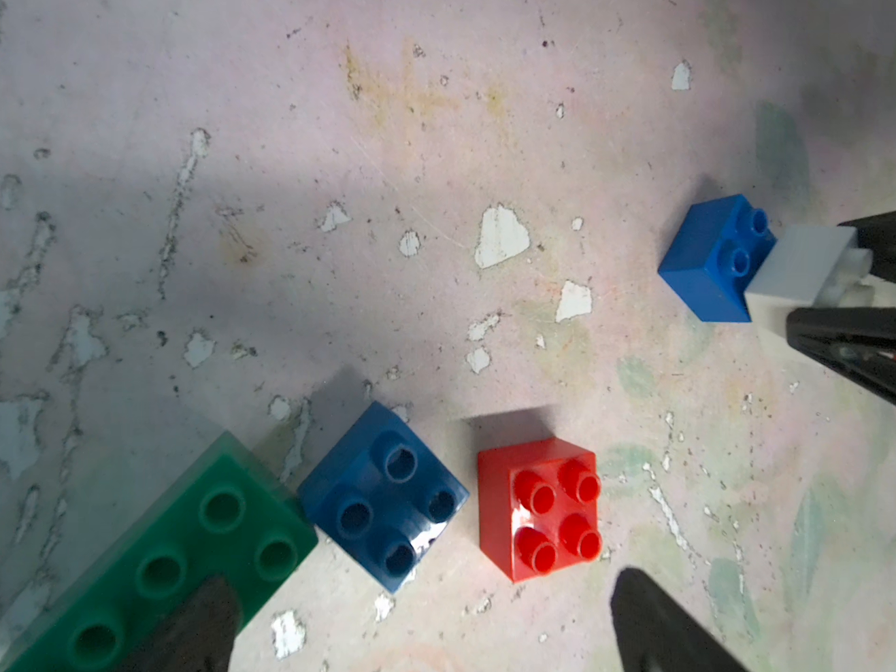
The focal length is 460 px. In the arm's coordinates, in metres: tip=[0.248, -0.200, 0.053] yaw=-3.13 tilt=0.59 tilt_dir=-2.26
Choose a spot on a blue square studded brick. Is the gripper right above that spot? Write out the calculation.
Blue square studded brick: pixel (380, 494)
Going straight down, the gripper lands at: (393, 535)
Error right in the image: about -0.002 m
Error up in the image: about 0.009 m
Image right, in the arm's axes = (cos(yaw), sin(yaw)) = (cos(-3.13), sin(-3.13)) = (-1.000, -0.012)
Image up, in the arm's axes = (-sin(yaw), cos(yaw)) = (0.012, -1.000)
Move = error right * image right + error up * image up = -0.002 * (-1.000, -0.012) + 0.009 * (0.012, -1.000) = (0.002, -0.009) m
Target = tip + move = (0.248, -0.200) + (0.002, -0.009) = (0.250, -0.209) m
Distance to move = sqrt(0.002^2 + (-0.009)^2) = 0.009 m
Lined up (within 0.02 m)? 0.009 < 0.02, so yes
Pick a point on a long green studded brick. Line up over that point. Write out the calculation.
Long green studded brick: pixel (226, 524)
Going straight down, the gripper lands at: (393, 535)
Error right in the image: about -0.037 m
Error up in the image: about 0.009 m
Image right, in the arm's axes = (cos(yaw), sin(yaw)) = (cos(-3.13), sin(-3.13)) = (-1.000, -0.012)
Image up, in the arm's axes = (-sin(yaw), cos(yaw)) = (0.012, -1.000)
Move = error right * image right + error up * image up = -0.037 * (-1.000, -0.012) + 0.009 * (0.012, -1.000) = (0.037, -0.009) m
Target = tip + move = (0.248, -0.200) + (0.037, -0.009) = (0.285, -0.209) m
Distance to move = sqrt(0.037^2 + (-0.009)^2) = 0.038 m
Lined up before the move (within 0.02 m)? 0.038 >= 0.02, so no
